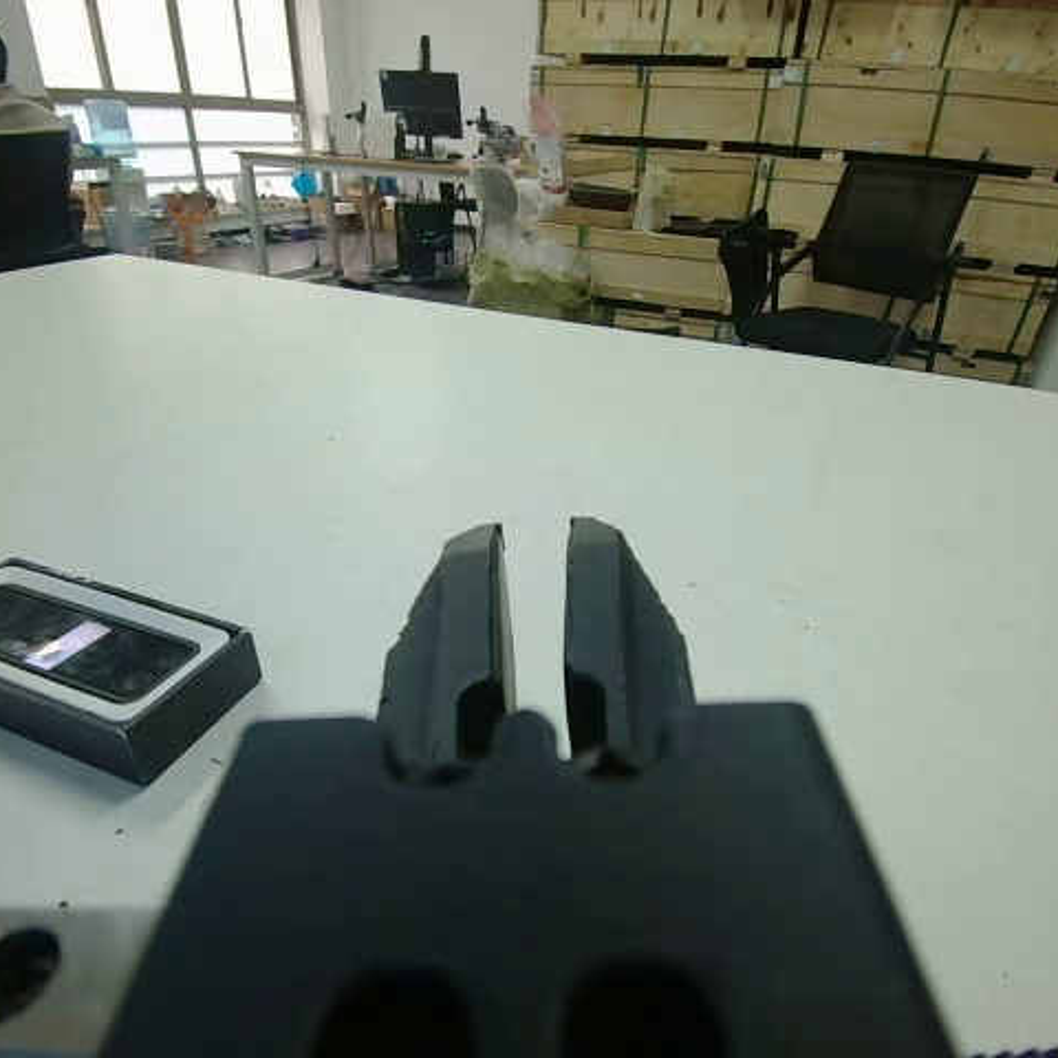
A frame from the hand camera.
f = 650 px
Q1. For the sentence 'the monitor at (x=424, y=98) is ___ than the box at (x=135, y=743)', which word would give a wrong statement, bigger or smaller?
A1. smaller

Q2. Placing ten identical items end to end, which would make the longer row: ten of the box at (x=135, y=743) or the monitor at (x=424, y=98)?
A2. the monitor

